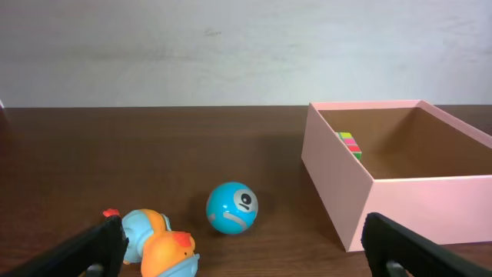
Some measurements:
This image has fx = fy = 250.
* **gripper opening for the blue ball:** 55 mm
